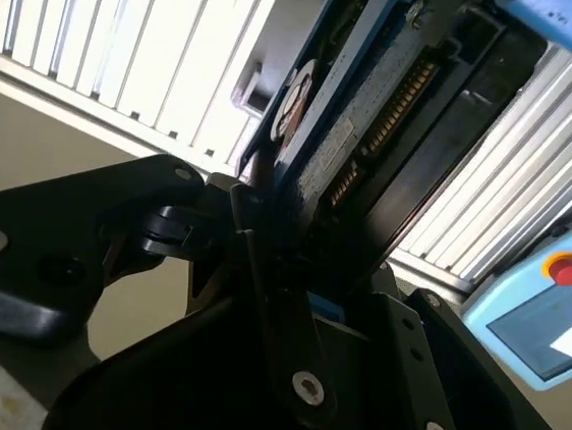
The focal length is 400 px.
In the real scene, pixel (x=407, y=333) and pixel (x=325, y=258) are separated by 3.0 centimetres, point to point.
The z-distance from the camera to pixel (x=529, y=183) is 43.2 centimetres.
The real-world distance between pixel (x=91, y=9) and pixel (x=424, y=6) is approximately 34.2 centimetres.
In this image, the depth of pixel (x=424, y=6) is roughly 9.9 centimetres.
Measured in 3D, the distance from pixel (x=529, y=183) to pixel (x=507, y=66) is 40.7 centimetres.
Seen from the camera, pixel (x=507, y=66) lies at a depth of 8.6 centimetres.
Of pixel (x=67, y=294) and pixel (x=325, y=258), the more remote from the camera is pixel (x=325, y=258).
